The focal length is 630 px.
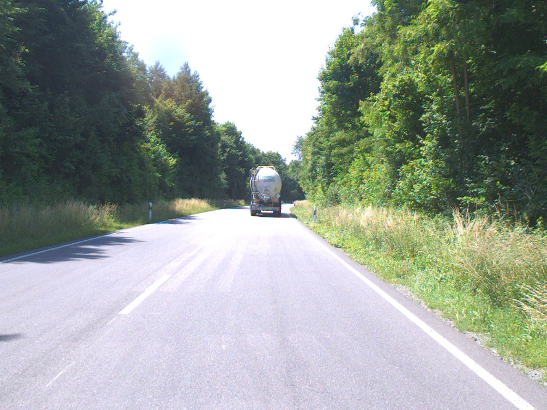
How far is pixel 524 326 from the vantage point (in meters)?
7.36

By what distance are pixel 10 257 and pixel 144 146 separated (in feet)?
124

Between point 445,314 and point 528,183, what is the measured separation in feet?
28.4

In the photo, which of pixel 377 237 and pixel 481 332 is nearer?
pixel 481 332

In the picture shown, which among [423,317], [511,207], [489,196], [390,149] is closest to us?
[423,317]

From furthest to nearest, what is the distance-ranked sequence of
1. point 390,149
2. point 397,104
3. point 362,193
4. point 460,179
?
point 362,193 > point 390,149 > point 397,104 > point 460,179

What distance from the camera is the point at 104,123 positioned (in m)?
41.1

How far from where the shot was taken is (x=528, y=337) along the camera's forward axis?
23.1 ft

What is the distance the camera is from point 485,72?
1816 cm

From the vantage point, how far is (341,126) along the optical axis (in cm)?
4958

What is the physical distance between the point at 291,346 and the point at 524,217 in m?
11.0

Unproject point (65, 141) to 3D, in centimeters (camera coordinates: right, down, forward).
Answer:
(-1198, -349, 3674)

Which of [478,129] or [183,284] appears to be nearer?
[183,284]

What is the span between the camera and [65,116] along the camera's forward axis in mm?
35120

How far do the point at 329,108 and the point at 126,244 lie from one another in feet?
96.6

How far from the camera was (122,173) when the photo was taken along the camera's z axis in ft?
155

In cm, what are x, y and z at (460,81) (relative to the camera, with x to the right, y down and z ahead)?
(651, -410, 2194)

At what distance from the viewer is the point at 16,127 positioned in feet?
93.8

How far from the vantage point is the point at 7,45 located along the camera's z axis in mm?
33551

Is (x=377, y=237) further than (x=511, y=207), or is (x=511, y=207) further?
(x=377, y=237)

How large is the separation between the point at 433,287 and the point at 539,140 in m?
7.01

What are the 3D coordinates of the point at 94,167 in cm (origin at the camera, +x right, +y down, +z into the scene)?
(-1135, -226, 4038)

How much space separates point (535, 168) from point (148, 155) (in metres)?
46.4
